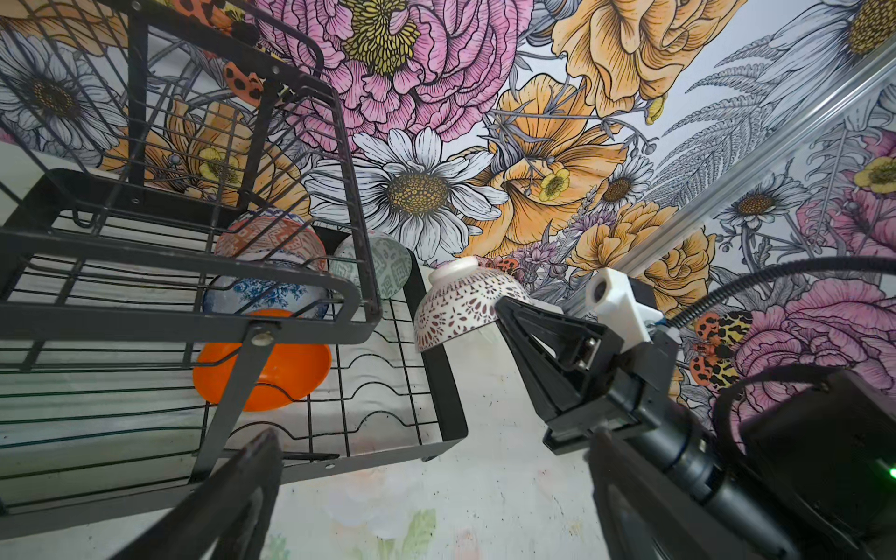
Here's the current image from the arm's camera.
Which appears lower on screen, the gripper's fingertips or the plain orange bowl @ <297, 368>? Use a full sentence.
In the picture, the gripper's fingertips appear lower than the plain orange bowl @ <297, 368>.

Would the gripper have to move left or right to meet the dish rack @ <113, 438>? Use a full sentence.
To bring the tool in line with the dish rack @ <113, 438>, nudge it left.

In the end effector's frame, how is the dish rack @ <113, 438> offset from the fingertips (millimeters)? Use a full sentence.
Move the gripper 257 millimeters left, 135 millimeters down and 103 millimeters forward.

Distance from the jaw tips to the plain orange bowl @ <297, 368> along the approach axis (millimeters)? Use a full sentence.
The gripper's remaining advance to be level with the plain orange bowl @ <297, 368> is 185 millimeters.

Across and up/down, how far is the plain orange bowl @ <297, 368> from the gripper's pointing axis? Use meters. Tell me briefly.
The gripper should go 0.146 meters left and 0.143 meters down.

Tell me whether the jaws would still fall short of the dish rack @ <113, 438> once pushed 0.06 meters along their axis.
yes

